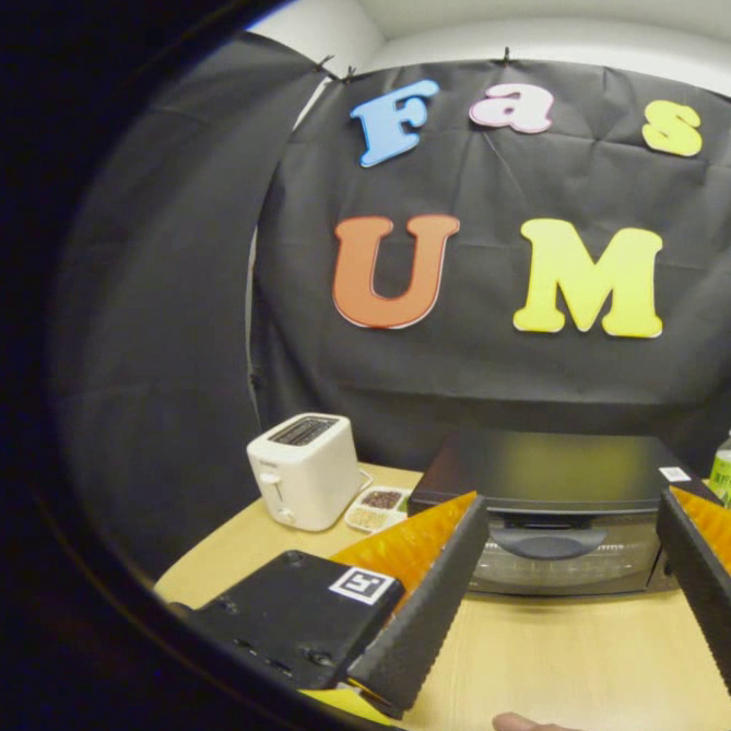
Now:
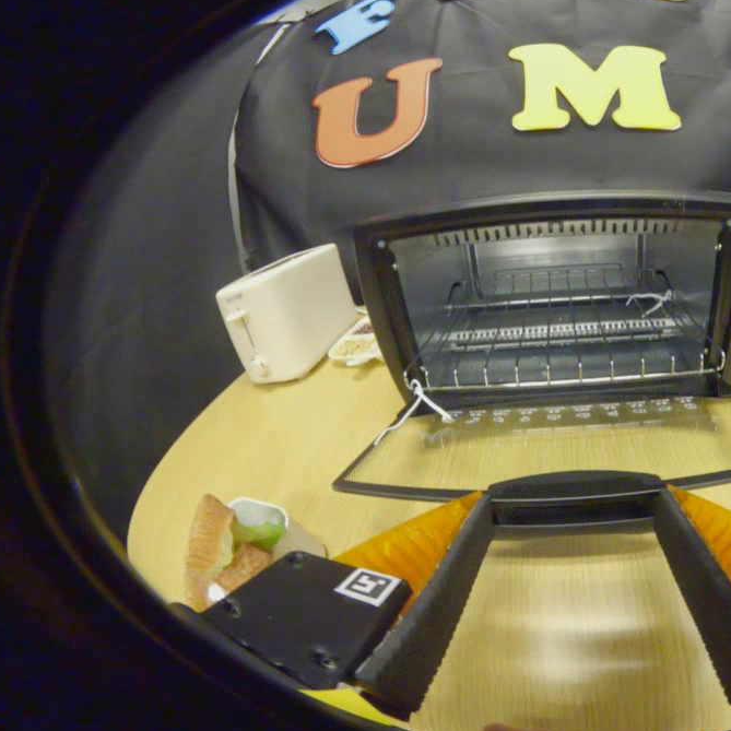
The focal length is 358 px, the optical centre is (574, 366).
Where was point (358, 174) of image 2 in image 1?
[370, 335]
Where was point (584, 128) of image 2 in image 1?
[575, 333]
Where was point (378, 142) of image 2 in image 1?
[391, 309]
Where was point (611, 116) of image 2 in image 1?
[601, 322]
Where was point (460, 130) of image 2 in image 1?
[466, 314]
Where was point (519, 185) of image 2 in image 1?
[511, 384]
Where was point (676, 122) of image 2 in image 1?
[658, 329]
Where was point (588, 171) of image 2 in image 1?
[571, 379]
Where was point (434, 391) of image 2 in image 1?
hidden
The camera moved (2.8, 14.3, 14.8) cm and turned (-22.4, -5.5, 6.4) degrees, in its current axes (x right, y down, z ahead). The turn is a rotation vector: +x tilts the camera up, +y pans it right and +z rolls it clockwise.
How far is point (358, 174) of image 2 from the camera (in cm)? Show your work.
In image 1: (370, 335)
Lens distortion: too large to triangulate
Estimated depth ≈ 51.4 cm
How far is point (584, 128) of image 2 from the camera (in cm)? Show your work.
In image 1: (575, 333)
Lens distortion: too large to triangulate
Estimated depth ≈ 53.2 cm
